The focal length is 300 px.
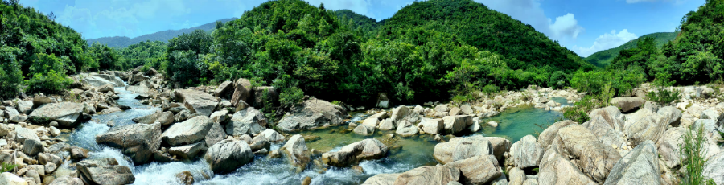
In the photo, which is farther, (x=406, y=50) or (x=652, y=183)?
(x=406, y=50)

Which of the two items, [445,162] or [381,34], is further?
[381,34]

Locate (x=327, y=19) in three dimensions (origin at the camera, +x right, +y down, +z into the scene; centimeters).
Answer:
(-563, -1170, 4800)

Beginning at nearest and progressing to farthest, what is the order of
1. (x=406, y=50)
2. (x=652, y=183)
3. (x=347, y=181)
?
(x=652, y=183) < (x=347, y=181) < (x=406, y=50)

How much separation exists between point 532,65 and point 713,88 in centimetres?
3916

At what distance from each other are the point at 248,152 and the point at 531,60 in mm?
64186

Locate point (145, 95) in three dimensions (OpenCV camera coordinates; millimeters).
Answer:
(-16656, 216, 22938)

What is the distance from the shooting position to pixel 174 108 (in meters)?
15.9

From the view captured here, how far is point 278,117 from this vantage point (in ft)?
65.9

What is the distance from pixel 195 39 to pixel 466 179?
32.4 meters

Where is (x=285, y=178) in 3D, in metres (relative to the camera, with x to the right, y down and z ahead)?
(-2.70, 3.04, 10.59)

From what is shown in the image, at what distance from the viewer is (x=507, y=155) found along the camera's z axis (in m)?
11.8

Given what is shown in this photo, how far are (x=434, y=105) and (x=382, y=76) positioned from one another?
5.85 m

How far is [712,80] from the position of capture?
86.6 ft

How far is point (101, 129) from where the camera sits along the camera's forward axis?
13484 millimetres

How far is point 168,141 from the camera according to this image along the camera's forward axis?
38.8 ft

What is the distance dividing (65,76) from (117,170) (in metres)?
18.6

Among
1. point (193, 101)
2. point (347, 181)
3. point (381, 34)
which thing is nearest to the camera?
point (347, 181)

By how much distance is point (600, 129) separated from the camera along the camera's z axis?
10078 mm

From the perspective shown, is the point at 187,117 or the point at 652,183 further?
the point at 187,117

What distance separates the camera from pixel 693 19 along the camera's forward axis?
3894 cm

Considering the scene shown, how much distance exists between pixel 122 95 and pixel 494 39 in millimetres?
68578

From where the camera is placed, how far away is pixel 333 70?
25984 mm
